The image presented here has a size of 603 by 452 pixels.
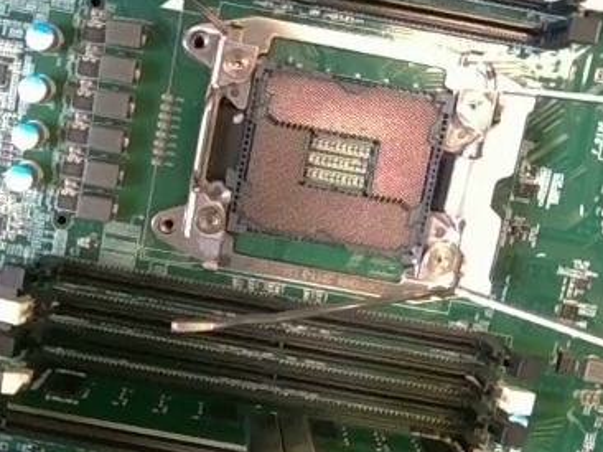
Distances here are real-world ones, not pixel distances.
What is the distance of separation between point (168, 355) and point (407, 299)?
0.07m

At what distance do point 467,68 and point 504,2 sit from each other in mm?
21

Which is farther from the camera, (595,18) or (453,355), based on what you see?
(453,355)

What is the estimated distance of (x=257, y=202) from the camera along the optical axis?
7.73 inches

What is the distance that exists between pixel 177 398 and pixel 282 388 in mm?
34

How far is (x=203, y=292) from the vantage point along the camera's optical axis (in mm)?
198

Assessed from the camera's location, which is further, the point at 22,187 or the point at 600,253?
the point at 600,253

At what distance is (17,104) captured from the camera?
0.19 metres

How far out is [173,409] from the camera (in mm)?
188

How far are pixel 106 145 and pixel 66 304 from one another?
5.1cm

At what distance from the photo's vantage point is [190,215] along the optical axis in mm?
192

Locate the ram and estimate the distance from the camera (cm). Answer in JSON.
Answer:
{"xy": [142, 401], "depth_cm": 18.7}

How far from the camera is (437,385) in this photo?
21.3 cm

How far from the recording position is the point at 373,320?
8.09 inches

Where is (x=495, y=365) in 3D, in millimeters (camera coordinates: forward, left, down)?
(201, -56, 41)

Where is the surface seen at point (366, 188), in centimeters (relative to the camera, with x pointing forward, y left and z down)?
(19.9, -1.9, -1.1)

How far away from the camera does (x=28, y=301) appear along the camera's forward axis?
0.597 ft

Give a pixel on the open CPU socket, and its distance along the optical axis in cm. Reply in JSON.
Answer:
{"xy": [331, 162], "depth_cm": 19.8}

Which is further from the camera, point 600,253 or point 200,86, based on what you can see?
point 600,253
